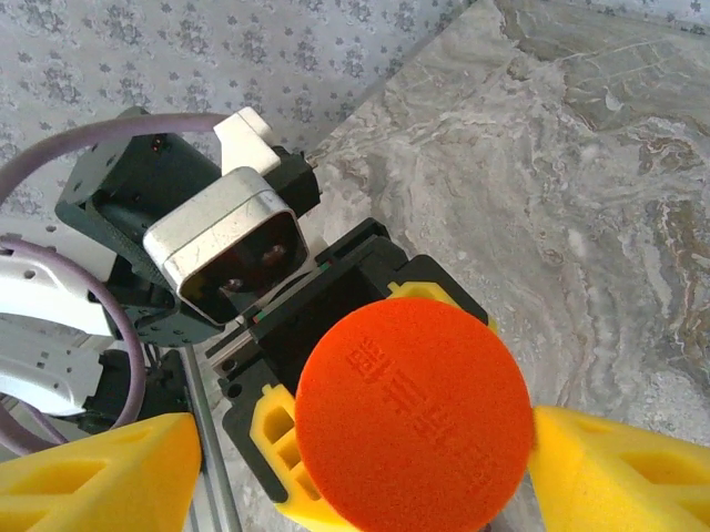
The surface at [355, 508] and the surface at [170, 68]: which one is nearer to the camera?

surface at [355, 508]

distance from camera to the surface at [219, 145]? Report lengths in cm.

71.2

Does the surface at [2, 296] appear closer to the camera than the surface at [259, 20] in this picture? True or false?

true

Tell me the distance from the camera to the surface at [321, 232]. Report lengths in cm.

61.2

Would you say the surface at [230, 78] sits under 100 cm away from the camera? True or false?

true

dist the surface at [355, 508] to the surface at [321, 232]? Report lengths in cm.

54.1

